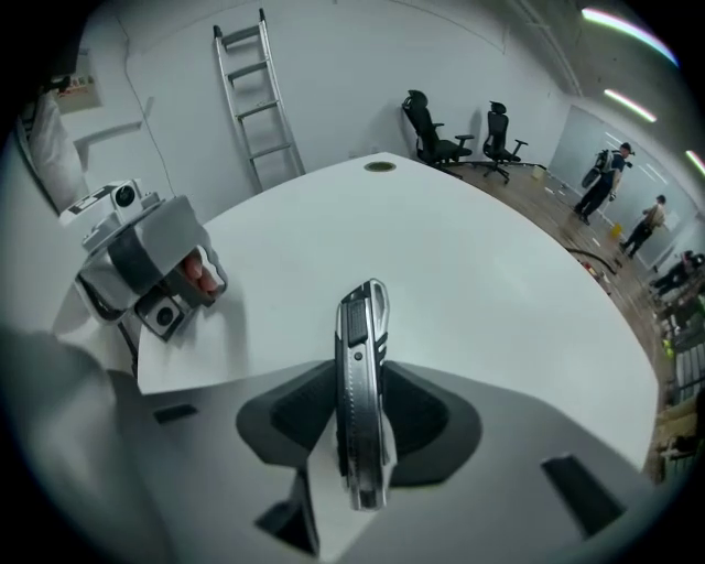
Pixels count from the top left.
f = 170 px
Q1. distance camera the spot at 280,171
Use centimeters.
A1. 149.0

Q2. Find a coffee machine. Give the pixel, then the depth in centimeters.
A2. No coffee machine in this image.

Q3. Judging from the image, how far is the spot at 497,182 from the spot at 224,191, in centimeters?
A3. 383.1

